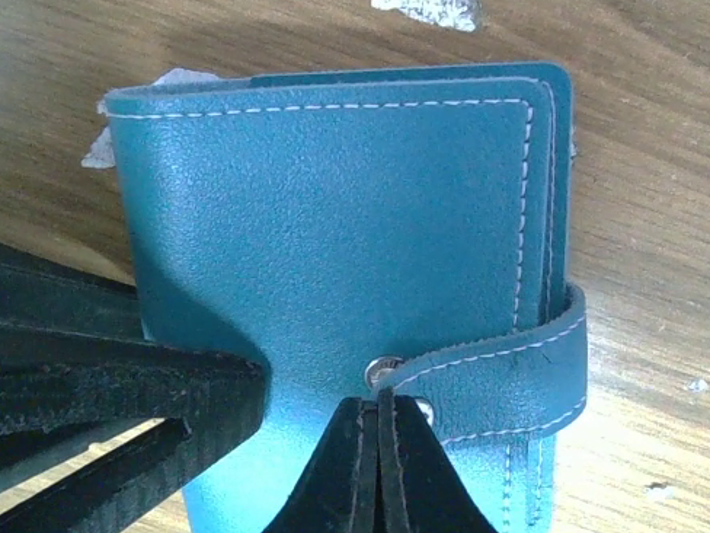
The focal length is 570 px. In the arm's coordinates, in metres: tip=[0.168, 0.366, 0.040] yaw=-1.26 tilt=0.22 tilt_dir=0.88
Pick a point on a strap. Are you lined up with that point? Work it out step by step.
Strap: at (514, 383)
Where the gripper would land: (384, 402)
Error right in the image ≈ 0.023 m
Error up in the image ≈ 0.006 m
Image right, in the arm's axes = (cos(yaw), sin(yaw)) = (cos(-1.26), sin(-1.26)) = (0.306, -0.952)
Image up, in the arm's axes = (-sin(yaw), cos(yaw)) = (0.952, 0.306)
Move = error right × image right + error up × image up = 0.023 × (0.306, -0.952) + 0.006 × (0.952, 0.306) = (0.013, -0.020) m
New position = tip + move = (0.168, 0.366) + (0.013, -0.020) = (0.181, 0.346) m
Length of the move = √(0.013² + (-0.020)²) = 0.024 m
Lined up (within 0.02 m)? 0.024 ≥ 0.02, so no
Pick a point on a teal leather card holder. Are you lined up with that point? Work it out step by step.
Teal leather card holder: at (349, 230)
Where the gripper would land: (384, 402)
Error right in the image ≈ -0.005 m
Error up in the image ≈ 0.032 m
Image right, in the arm's axes = (cos(yaw), sin(yaw)) = (cos(-1.26), sin(-1.26)) = (0.306, -0.952)
Image up, in the arm's axes = (-sin(yaw), cos(yaw)) = (0.952, 0.306)
Move = error right × image right + error up × image up = -0.005 × (0.306, -0.952) + 0.032 × (0.952, 0.306) = (0.029, 0.015) m
New position = tip + move = (0.168, 0.366) + (0.029, 0.015) = (0.197, 0.381) m
Length of the move = √(0.029² + 0.015²) = 0.033 m
Lined up (within 0.02 m)? 0.033 ≥ 0.02, so no
